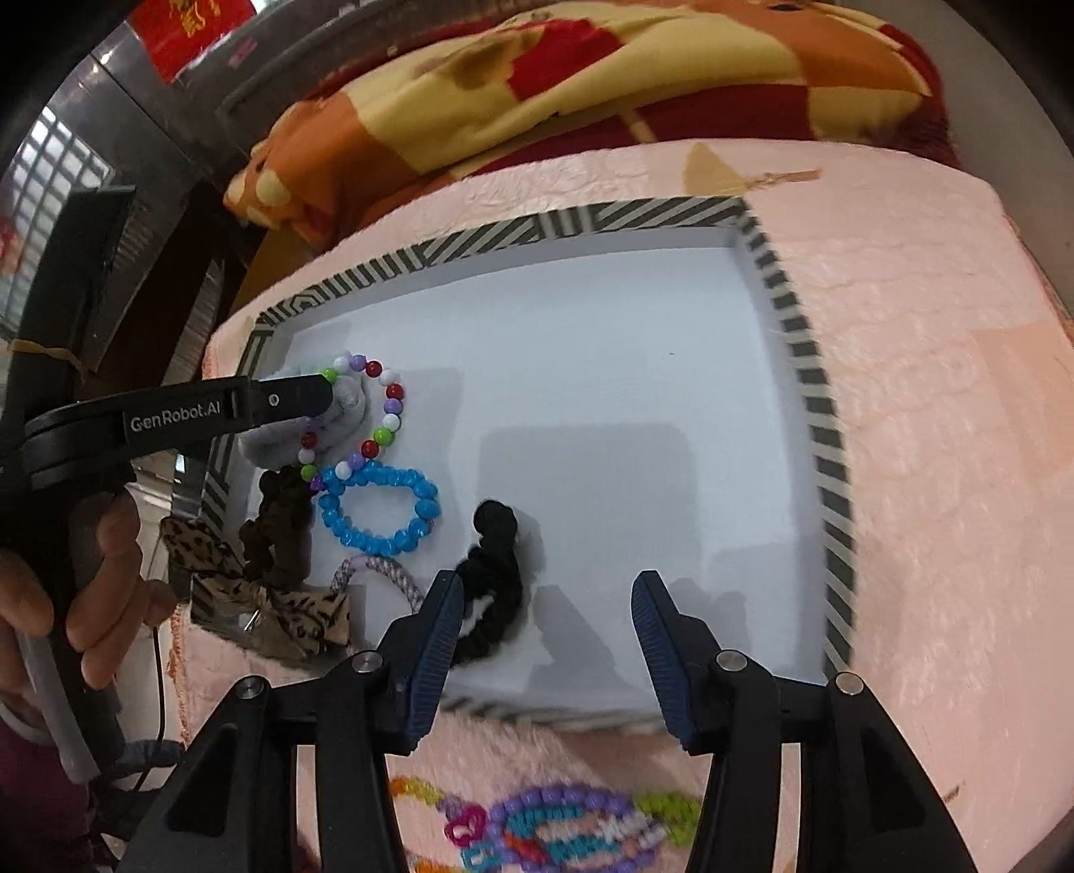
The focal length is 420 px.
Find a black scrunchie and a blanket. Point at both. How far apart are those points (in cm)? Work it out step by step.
Black scrunchie: at (490, 568), depth ≈ 15.9 cm
Blanket: at (360, 140), depth ≈ 18.6 cm
Difference in the image plane ≈ 27.5 cm
Depth difference = 18.6 − 15.9 = 2.7 cm
Distance = √(difference in the image plane² + depth difference²) = √(27.5² + 2.7²) = 27.6 cm
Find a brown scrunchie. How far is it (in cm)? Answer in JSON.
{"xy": [270, 538], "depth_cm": 18.9}
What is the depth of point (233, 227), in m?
0.450
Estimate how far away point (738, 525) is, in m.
0.150
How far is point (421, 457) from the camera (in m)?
0.198
